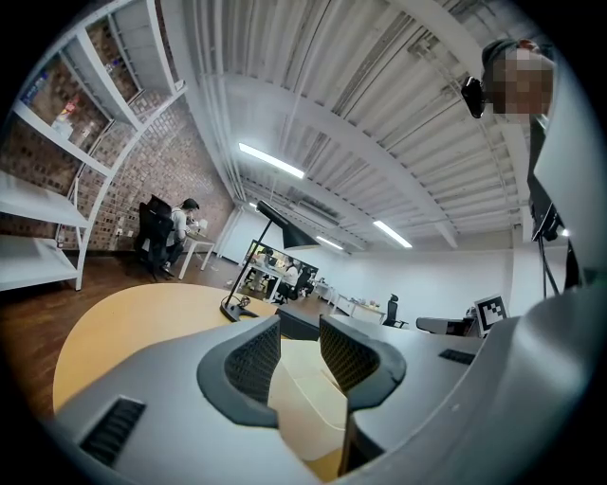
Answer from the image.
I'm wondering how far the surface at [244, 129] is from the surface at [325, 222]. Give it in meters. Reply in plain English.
Somewhere around 3.30 meters.
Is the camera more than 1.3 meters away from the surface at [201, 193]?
yes
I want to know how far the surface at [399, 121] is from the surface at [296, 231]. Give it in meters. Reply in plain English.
Straight line: 2.09 meters.
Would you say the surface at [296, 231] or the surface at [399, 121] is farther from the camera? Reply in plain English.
Farther: the surface at [399, 121]
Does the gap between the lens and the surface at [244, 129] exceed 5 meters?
no
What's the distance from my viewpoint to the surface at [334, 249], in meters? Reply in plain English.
It's 5.59 meters away.
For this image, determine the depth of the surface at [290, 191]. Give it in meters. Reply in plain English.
I'd estimate 4.09 meters.
